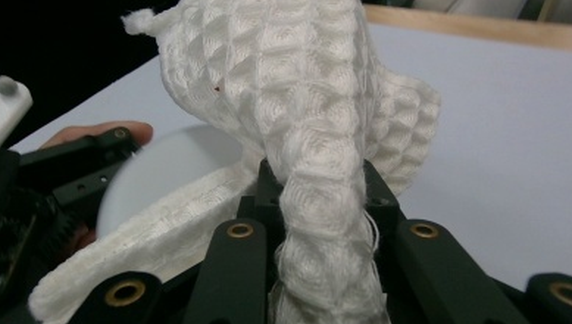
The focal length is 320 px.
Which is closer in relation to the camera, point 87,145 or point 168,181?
point 168,181

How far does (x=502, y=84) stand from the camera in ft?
0.989

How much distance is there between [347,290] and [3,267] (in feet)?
0.435

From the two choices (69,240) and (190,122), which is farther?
(190,122)

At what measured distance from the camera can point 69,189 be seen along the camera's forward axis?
0.478 feet

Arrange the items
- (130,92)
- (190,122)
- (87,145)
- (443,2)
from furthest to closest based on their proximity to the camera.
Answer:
(443,2) > (130,92) > (190,122) > (87,145)

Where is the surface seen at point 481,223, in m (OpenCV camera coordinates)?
(0.134, 0.042, 0.217)

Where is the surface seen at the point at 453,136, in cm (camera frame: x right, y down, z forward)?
(14.4, -2.2, 27.2)

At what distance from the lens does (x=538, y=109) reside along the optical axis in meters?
0.273

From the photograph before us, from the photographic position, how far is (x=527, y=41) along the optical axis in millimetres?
361

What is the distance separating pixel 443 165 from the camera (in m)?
0.253

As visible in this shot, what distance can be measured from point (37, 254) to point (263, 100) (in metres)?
0.124

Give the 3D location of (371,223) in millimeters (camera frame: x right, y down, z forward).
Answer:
(22, 15, 80)

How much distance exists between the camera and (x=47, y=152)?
14.7 centimetres

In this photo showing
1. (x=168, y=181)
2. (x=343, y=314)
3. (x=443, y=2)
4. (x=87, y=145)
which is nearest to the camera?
(x=343, y=314)

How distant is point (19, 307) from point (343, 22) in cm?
15.5

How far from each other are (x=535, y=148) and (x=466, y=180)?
0.209ft

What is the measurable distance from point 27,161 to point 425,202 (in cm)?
23.9

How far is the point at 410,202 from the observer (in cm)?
23.7

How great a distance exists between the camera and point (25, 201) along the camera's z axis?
132 mm

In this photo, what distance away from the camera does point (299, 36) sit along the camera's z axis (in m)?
0.086

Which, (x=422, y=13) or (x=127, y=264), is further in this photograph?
(x=422, y=13)

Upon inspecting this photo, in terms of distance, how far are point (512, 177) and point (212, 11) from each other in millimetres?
242
